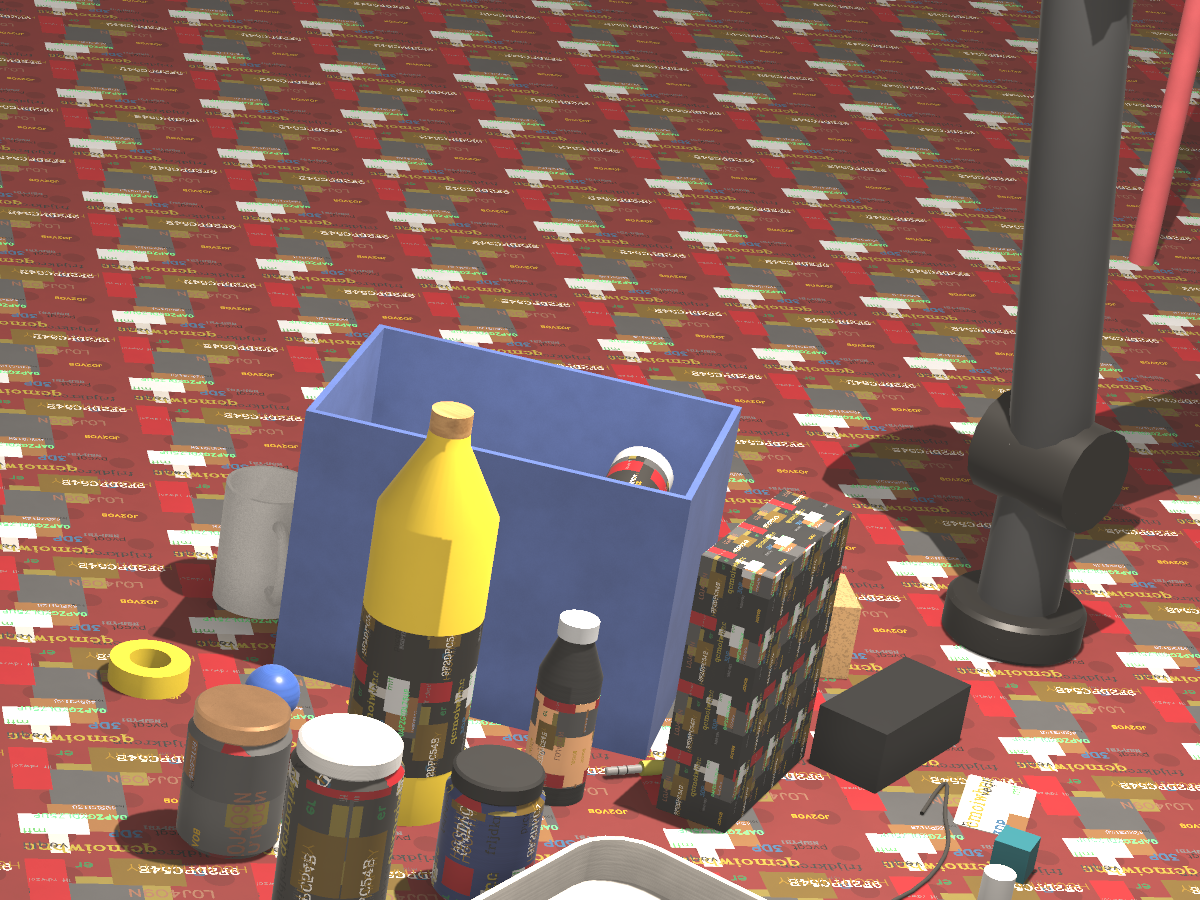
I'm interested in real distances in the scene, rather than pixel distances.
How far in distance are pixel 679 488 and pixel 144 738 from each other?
490 millimetres

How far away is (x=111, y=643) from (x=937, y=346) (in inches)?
45.35

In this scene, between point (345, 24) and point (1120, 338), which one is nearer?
point (1120, 338)

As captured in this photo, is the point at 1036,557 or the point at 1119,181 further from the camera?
the point at 1119,181

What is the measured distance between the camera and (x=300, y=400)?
336.1 centimetres

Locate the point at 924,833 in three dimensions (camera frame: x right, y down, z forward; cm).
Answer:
(24.5, 28.9, 278.7)

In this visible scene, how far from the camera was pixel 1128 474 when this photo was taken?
3.499 metres

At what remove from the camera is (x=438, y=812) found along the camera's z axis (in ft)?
8.817

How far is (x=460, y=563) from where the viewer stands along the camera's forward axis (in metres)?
2.599

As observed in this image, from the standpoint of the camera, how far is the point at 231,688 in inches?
102.53

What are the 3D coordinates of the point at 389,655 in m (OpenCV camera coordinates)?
(-0.150, 0.146, 2.627)

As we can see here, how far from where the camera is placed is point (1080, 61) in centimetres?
283.6

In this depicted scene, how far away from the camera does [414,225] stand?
3.824 metres

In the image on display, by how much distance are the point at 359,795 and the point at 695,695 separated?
1.158 ft

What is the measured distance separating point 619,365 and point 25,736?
99.3 centimetres

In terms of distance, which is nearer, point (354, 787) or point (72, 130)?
point (354, 787)

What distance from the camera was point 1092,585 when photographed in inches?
128.01
